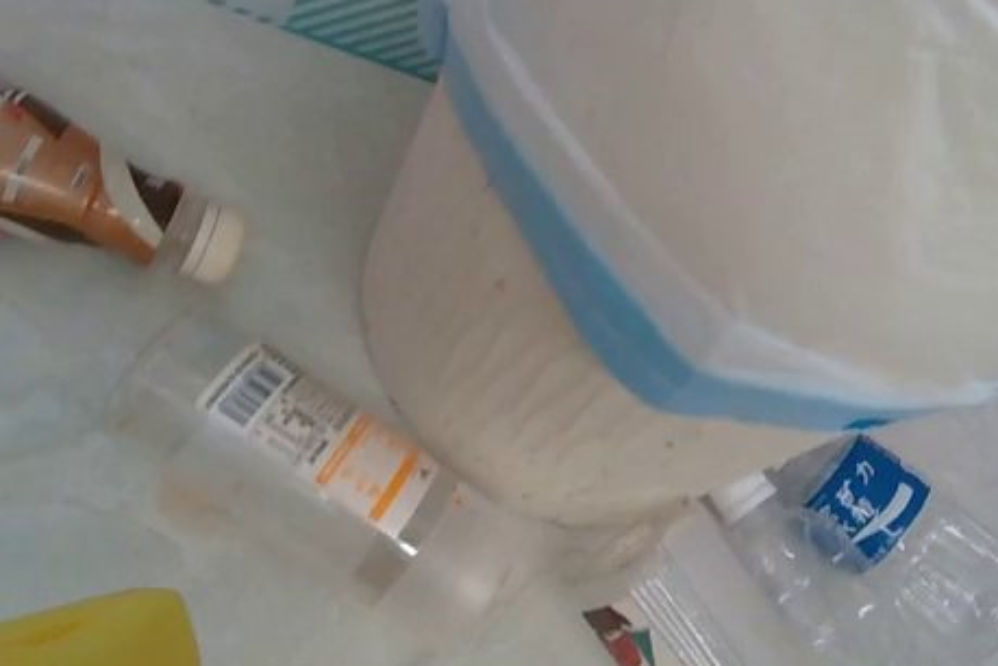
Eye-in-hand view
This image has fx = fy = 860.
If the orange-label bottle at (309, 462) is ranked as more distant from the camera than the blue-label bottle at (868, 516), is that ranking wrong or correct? Wrong.
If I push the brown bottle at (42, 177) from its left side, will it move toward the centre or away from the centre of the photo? Toward the centre.
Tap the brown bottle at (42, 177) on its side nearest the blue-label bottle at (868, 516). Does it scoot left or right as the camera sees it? Left.
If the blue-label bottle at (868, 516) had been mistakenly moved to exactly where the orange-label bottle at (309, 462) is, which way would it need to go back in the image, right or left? Right.
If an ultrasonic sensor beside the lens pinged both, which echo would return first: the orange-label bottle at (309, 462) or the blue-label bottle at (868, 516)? The orange-label bottle.
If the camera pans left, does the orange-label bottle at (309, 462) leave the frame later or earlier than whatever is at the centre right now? Later.
